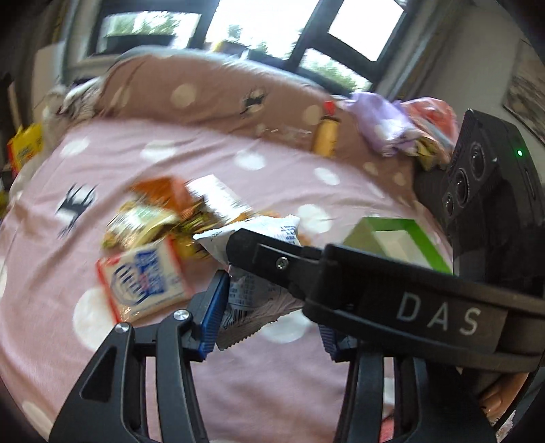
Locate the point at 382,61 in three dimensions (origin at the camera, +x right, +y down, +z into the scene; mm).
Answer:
(781, -1158, 1009)

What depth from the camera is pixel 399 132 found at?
0.60m

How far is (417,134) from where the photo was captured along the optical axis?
24.44 inches

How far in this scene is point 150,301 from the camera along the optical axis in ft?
0.56

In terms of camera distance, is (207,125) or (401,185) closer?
(207,125)

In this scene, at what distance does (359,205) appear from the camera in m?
0.47

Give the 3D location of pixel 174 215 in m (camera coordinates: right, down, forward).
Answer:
(-0.112, -0.008, 0.220)

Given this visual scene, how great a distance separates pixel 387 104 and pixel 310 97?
1.365 ft

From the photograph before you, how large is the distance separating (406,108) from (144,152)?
96.7 cm

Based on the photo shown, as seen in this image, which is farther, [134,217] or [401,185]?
[401,185]

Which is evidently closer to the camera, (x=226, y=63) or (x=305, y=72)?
(x=226, y=63)

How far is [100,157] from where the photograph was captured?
0.897 feet

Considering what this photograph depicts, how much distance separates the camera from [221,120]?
0.53m

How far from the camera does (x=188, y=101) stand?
1.554ft

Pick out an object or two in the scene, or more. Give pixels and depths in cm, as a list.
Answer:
- green-rimmed box [395, 226]: 37.5 cm

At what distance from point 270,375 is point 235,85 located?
0.64 metres

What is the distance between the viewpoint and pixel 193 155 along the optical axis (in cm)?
37.5

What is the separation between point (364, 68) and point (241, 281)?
1623 millimetres
